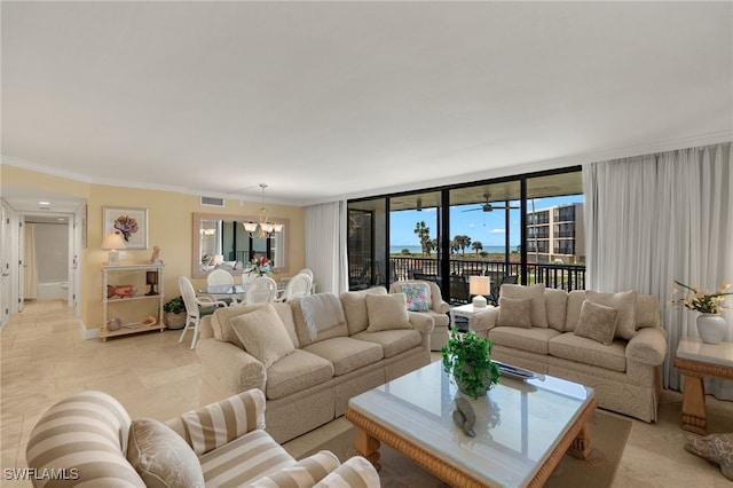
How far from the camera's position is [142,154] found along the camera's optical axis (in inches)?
143

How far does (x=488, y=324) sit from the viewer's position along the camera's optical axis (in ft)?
11.9

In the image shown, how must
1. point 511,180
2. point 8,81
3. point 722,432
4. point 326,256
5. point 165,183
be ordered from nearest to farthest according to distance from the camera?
point 8,81, point 722,432, point 511,180, point 165,183, point 326,256

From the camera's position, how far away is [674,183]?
3.21m

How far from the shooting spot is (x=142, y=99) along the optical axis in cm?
226

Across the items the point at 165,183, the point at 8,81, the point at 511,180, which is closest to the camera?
the point at 8,81

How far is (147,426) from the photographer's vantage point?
117 centimetres

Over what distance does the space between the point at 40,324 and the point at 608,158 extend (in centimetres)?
883

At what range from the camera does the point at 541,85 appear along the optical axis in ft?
6.77

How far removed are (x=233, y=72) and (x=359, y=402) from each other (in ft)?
7.02

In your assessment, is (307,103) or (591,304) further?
(591,304)

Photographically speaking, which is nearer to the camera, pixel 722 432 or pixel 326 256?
pixel 722 432

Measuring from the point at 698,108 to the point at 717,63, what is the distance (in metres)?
0.78

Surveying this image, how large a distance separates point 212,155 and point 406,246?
373cm

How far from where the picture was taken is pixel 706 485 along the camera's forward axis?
6.39ft

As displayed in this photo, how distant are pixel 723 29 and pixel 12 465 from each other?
4.67 meters

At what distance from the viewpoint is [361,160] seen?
394 cm

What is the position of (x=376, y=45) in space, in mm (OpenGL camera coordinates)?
(49, 1004, -1653)

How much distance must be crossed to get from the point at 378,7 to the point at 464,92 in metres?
0.98

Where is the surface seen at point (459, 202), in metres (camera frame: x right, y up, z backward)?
(1.58, 0.71, -5.55)

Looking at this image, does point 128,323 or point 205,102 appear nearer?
point 205,102

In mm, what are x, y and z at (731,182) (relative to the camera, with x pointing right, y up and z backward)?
(3282, 551, -2943)

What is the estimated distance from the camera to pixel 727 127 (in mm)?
2777
